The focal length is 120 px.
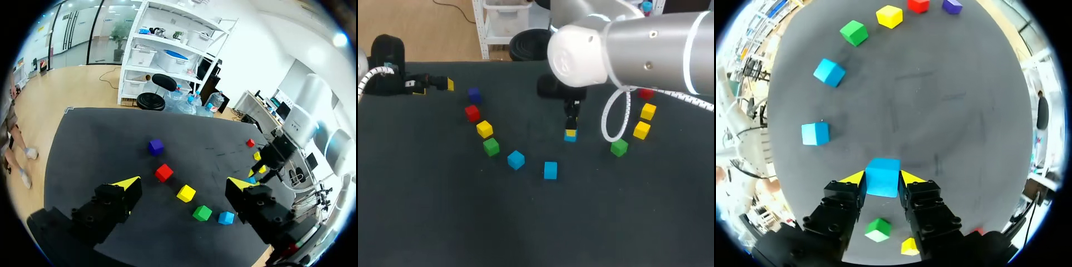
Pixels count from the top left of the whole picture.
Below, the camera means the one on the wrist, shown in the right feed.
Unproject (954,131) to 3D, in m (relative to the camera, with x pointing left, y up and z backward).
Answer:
(-0.091, -0.002, -0.138)

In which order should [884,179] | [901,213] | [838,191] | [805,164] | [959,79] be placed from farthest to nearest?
[805,164] > [901,213] > [959,79] > [884,179] > [838,191]

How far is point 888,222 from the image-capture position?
0.16m

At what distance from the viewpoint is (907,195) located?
0.07 m

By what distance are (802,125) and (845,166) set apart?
0.284 feet

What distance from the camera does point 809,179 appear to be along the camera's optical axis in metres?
0.18

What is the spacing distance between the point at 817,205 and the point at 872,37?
1.099 feet

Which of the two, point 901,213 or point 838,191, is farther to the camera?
point 901,213

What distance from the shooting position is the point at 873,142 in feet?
0.51

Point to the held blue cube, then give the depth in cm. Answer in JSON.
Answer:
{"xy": [882, 176], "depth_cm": 9.9}

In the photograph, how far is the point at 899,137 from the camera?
14.9 cm

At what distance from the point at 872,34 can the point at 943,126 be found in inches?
7.15

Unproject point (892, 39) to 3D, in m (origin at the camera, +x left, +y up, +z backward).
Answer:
(-0.009, 0.140, -0.142)

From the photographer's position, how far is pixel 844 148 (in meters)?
0.16

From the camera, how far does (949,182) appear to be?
14.1cm

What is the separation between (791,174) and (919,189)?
0.27 m

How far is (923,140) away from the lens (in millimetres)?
145
